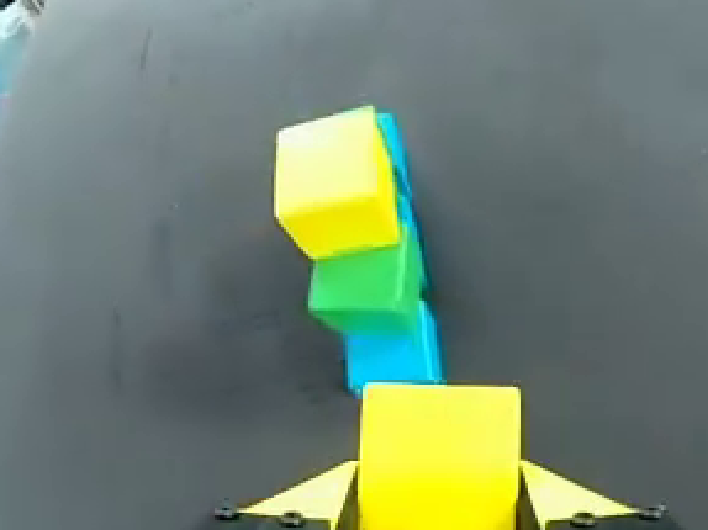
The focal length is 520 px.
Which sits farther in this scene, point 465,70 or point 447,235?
point 465,70

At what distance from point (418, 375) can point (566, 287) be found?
3.01 inches

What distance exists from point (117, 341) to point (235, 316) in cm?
7.4

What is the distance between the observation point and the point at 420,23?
0.283 m

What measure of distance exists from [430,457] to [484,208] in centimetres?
15.0

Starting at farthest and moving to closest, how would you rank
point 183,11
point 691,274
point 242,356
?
point 183,11 > point 242,356 > point 691,274

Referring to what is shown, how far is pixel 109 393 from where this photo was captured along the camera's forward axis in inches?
9.57

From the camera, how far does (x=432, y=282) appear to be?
0.219m

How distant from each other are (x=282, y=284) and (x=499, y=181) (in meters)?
0.110

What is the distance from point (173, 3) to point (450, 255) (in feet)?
1.059

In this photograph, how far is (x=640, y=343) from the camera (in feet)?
0.601

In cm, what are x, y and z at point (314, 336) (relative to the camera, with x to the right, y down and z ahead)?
(-1.7, 3.1, 22.4)

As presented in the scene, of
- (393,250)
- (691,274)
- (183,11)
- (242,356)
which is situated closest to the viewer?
(393,250)

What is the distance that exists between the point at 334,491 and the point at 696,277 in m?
0.180

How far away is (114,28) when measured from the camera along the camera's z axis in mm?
386

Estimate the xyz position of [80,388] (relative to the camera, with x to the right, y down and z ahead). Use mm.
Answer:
(-151, 65, 249)

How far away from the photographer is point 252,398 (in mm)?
221

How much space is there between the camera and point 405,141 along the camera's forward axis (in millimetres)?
251

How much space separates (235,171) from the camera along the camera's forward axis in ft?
0.899

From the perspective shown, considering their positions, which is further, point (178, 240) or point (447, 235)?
point (178, 240)

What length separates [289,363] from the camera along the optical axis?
0.222 metres

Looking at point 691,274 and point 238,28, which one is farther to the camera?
point 238,28

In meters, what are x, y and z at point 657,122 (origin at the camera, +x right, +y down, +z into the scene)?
(0.148, -0.073, 0.218)
